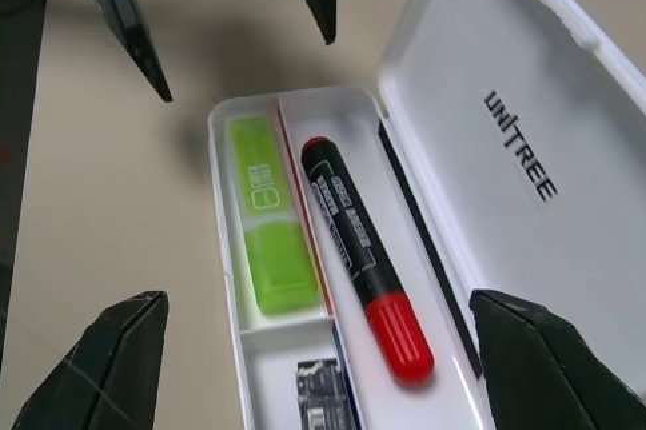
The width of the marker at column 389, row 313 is 16 mm.
